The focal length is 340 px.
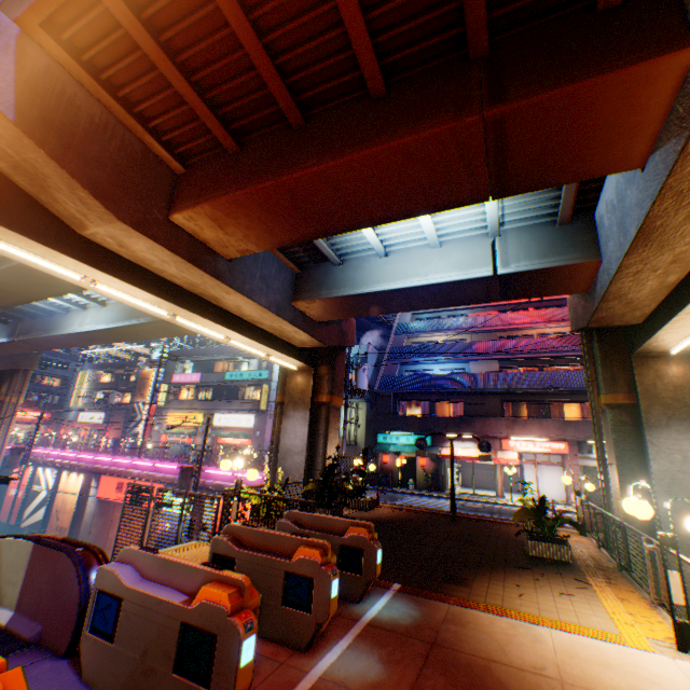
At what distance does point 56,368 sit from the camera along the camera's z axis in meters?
61.5

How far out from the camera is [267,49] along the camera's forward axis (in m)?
6.23

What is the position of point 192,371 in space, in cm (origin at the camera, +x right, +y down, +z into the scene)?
(-1781, 308, 4028)

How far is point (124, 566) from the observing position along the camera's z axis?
394 centimetres

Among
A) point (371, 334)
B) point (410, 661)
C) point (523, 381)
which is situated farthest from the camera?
point (371, 334)

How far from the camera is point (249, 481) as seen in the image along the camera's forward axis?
66.7 feet

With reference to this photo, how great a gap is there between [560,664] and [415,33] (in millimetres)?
9670

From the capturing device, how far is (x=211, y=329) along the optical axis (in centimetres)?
1212

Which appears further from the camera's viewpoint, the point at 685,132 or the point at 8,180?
the point at 8,180

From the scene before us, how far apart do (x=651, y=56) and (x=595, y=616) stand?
28.4 ft

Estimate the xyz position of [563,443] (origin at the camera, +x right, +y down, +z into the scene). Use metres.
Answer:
(14.60, 6.60, 23.08)

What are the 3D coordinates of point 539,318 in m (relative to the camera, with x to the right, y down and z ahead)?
(16.41, -2.23, 29.09)

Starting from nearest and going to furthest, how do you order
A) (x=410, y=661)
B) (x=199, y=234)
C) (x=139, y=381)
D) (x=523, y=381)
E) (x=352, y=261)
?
(x=410, y=661) → (x=199, y=234) → (x=352, y=261) → (x=523, y=381) → (x=139, y=381)

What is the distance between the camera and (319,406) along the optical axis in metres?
16.8

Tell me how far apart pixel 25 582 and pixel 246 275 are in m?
8.29

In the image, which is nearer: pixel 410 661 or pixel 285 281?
pixel 410 661

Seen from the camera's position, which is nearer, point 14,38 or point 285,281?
point 14,38

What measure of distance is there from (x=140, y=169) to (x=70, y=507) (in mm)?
27682

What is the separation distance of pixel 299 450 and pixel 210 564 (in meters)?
12.8

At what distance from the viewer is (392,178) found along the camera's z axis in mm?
6801

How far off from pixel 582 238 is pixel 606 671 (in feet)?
30.2

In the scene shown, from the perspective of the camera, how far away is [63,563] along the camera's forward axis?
4383 mm

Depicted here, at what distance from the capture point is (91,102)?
6.93 metres
